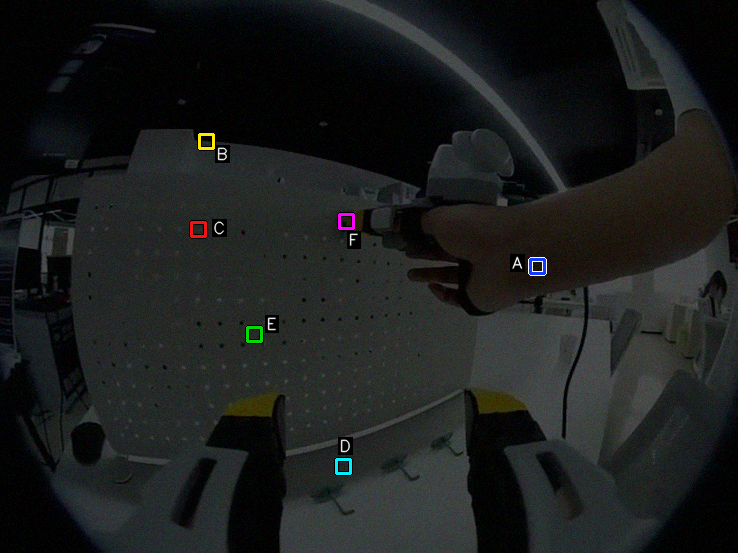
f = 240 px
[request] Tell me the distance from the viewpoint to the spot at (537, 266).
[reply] 0.124m
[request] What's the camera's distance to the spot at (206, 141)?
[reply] 2.006m
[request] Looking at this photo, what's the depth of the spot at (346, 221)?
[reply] 0.308m
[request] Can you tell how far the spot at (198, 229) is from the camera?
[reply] 0.212m
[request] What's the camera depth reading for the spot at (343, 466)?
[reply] 0.265m
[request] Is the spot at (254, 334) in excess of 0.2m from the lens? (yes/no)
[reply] Yes
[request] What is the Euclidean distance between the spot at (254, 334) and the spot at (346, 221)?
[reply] 0.181m
